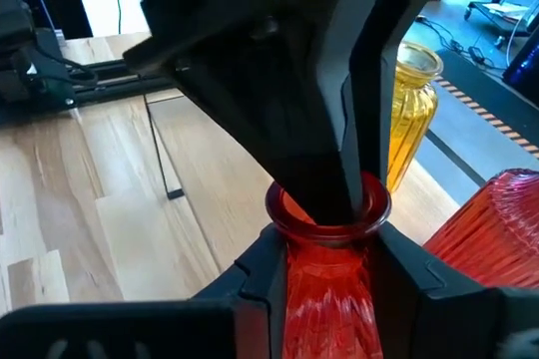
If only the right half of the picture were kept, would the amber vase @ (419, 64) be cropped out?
No
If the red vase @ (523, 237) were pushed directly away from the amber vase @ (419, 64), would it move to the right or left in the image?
Right
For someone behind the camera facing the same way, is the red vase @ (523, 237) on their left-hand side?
No
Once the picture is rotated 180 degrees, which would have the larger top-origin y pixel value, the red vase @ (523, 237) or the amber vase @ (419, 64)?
The amber vase
